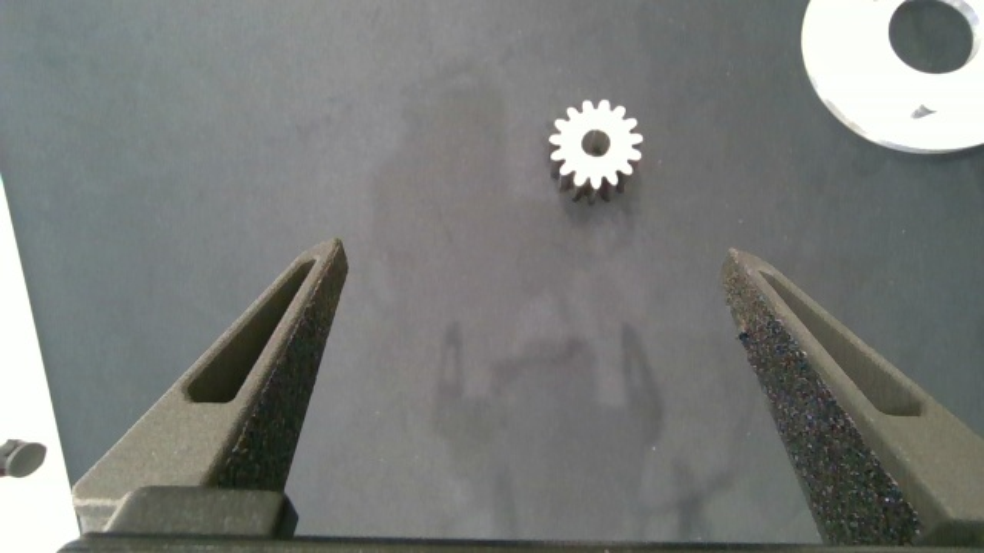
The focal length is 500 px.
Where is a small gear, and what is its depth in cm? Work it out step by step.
Position in the image: (595, 140)
Edges: (595, 108), (595, 197)
Size in the image = 197 - 108 = 89 px
Physical size ~ 5.0 cm
Distance = focal length * physical size / size in the image = 500 * 5.0 / 89 = 28.1 cm
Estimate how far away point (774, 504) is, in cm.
27.4
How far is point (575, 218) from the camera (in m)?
0.302
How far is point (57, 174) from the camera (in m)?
0.333
